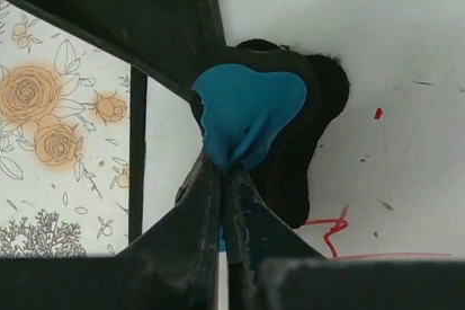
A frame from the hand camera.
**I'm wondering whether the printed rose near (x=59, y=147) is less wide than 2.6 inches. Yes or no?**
yes

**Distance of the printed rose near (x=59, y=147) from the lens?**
11.7 inches

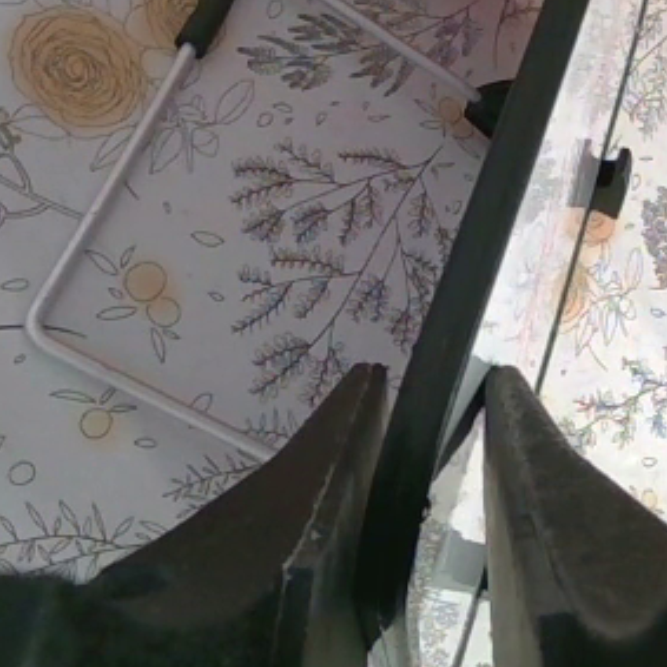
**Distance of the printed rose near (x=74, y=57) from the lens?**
11.4 inches

